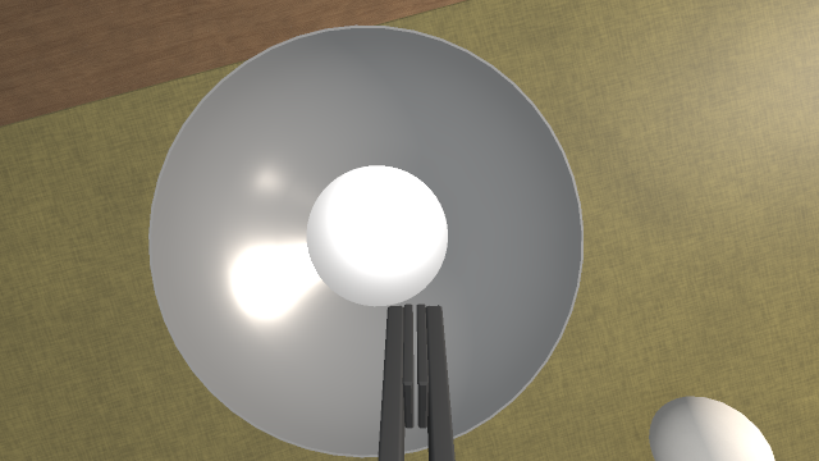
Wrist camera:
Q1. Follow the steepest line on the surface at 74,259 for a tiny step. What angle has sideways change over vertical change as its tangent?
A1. 90 deg

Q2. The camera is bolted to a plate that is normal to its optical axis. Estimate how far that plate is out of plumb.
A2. 86 deg

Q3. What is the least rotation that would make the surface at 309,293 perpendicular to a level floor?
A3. 56 deg

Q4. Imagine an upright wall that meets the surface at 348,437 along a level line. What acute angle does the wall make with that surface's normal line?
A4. 81 deg

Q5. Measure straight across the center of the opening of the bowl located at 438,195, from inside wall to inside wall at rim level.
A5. 23.5 cm

